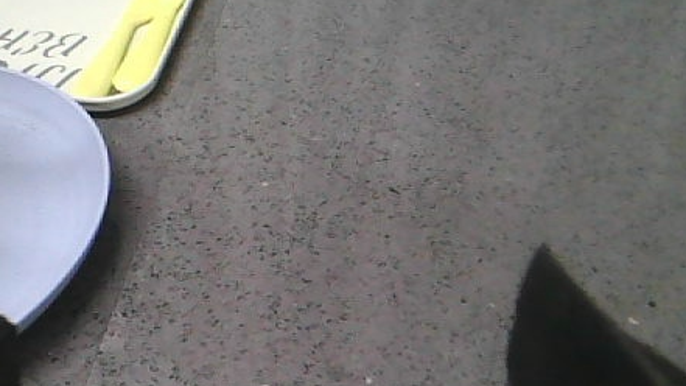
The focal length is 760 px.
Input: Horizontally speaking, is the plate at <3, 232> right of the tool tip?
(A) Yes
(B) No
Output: B
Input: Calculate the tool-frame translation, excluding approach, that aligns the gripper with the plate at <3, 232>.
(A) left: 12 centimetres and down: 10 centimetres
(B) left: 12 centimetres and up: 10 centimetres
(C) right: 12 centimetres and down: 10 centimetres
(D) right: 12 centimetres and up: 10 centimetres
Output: A
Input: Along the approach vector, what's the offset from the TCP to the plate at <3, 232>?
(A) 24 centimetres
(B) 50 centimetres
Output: A
